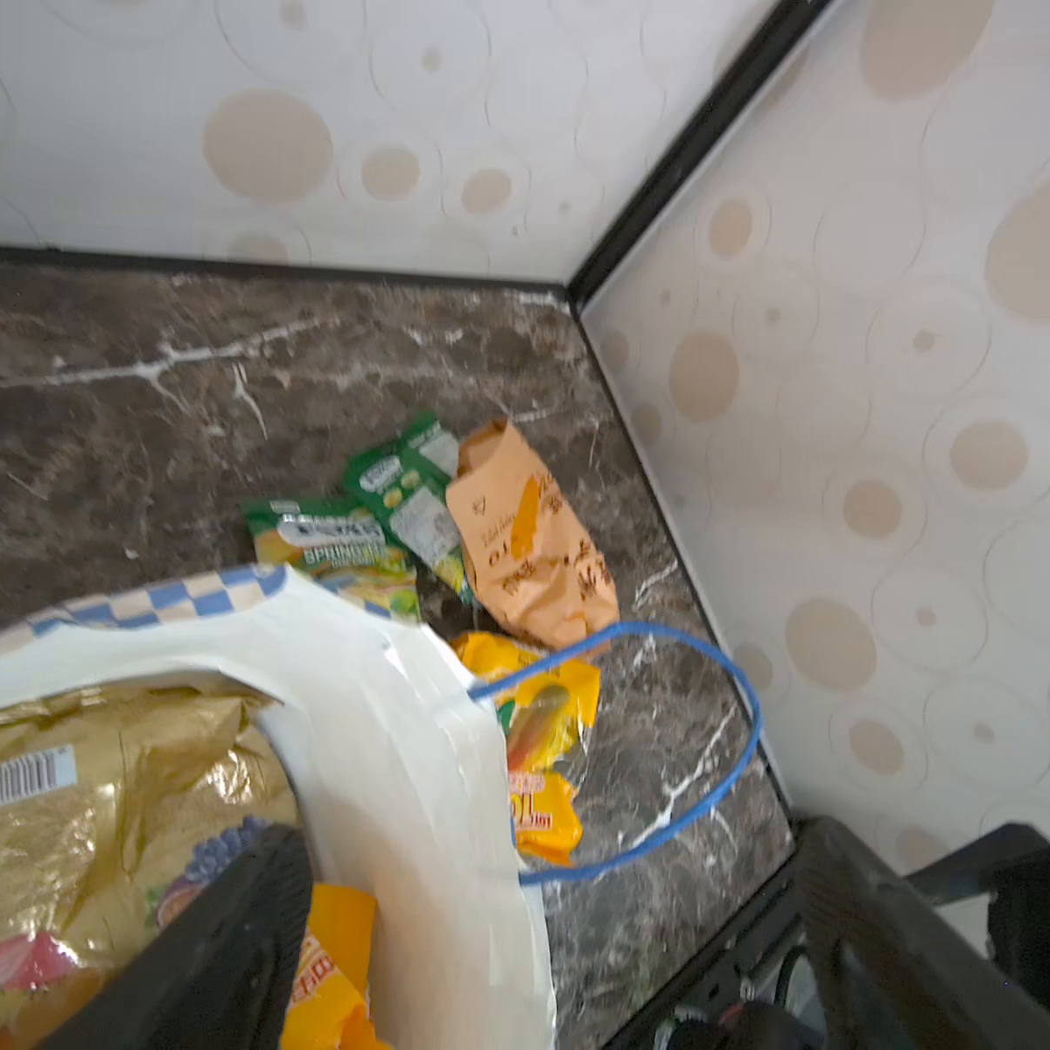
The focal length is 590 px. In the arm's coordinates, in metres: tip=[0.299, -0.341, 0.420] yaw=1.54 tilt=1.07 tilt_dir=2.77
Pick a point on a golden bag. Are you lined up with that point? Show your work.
Golden bag: at (83, 818)
Going straight down, the gripper lands at: (228, 874)
Offset right in the image: about -0.084 m
Offset up in the image: about 0.024 m
Image right, in the arm's axes = (cos(yaw), sin(yaw)) = (cos(1.54), sin(1.54)) = (0.031, 1.000)
Image up, in the arm's axes = (-sin(yaw), cos(yaw)) = (-1.000, 0.031)
Move = offset right * image right + offset up * image up = -0.084 * (0.031, 1.000) + 0.024 * (-1.000, 0.031) = (-0.027, -0.083) m
Target = tip + move = (0.299, -0.341) + (-0.027, -0.083) = (0.272, -0.424) m
Distance to move = sqrt((-0.027)^2 + (-0.083)^2) = 0.087 m
Lined up (within 0.02 m)? 0.087 >= 0.02, so no
